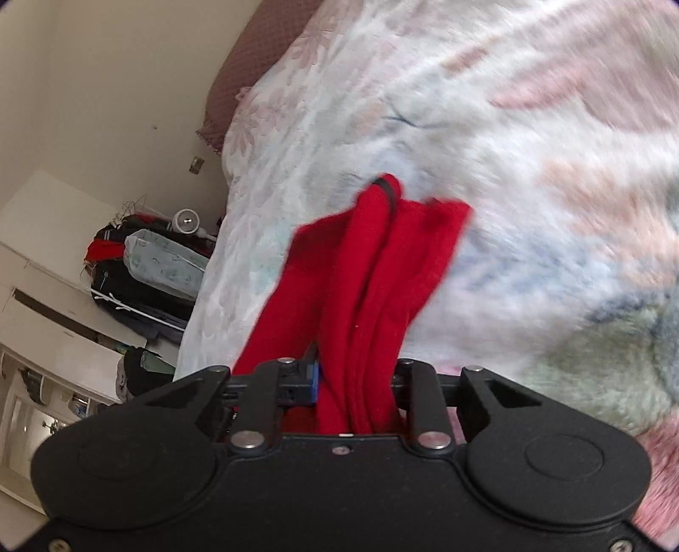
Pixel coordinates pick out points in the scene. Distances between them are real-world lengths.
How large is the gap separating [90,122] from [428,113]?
2.88 m

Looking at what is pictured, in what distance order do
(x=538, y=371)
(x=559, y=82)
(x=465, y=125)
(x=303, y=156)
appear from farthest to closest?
(x=303, y=156), (x=465, y=125), (x=559, y=82), (x=538, y=371)

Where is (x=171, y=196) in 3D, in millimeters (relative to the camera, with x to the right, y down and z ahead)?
(-1525, -685, 2486)

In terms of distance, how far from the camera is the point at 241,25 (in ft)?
4.77

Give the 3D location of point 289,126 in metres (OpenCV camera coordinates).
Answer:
(-0.185, -0.530, 1.043)

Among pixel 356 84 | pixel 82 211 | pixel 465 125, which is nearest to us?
pixel 465 125

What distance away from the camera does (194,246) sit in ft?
7.71

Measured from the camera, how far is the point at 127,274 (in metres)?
1.95

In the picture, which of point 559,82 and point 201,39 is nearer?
point 559,82

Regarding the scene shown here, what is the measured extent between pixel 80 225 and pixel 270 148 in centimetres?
226.3

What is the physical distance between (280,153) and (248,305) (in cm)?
53.5

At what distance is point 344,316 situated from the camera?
0.374 ft

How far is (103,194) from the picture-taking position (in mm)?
2360

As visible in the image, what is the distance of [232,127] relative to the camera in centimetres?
152.5

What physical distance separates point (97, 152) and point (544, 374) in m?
3.14

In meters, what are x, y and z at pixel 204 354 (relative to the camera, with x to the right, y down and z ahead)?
(-0.333, 0.199, 0.703)

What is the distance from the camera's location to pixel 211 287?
38.55 inches

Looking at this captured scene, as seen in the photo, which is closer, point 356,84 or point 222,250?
point 356,84

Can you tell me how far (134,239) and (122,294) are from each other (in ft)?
1.79

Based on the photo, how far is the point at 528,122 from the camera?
166 mm

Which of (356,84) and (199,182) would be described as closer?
(356,84)

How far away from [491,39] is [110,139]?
9.436ft

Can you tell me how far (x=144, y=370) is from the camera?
68.30 inches
